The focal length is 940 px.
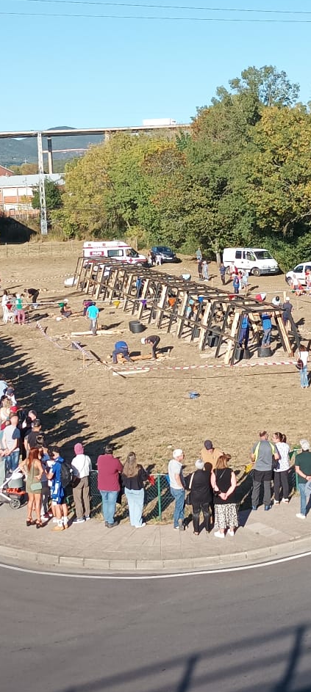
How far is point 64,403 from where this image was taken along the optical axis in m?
25.1

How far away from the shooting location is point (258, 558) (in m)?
13.7

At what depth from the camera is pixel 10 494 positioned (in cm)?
1637

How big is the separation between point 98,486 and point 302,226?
44.5 metres

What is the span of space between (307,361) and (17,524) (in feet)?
43.5

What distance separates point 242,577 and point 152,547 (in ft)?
5.60

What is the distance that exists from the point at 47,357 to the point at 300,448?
680 inches

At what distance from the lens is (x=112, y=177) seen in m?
78.1

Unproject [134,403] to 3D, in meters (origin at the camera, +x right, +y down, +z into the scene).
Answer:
(-0.55, 1.53, 24.97)

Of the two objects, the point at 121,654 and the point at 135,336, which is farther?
the point at 135,336

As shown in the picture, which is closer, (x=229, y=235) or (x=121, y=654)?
(x=121, y=654)

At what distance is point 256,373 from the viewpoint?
2884 centimetres

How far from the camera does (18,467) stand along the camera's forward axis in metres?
16.5

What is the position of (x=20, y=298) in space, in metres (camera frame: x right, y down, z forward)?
(-5.87, -2.10, 41.15)

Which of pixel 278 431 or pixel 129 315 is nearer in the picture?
pixel 278 431

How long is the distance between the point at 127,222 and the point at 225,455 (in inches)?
2580

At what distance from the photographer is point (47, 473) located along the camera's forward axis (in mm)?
15416

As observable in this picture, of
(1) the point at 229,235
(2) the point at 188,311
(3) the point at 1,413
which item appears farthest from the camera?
(1) the point at 229,235

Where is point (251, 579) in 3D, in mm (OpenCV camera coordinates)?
(1313, 3192, 12902)

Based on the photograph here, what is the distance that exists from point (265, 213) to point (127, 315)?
17107mm

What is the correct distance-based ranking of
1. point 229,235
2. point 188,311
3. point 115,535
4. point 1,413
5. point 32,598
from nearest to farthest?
point 32,598 → point 115,535 → point 1,413 → point 188,311 → point 229,235

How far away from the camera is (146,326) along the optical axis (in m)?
38.5

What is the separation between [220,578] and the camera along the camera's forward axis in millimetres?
13027
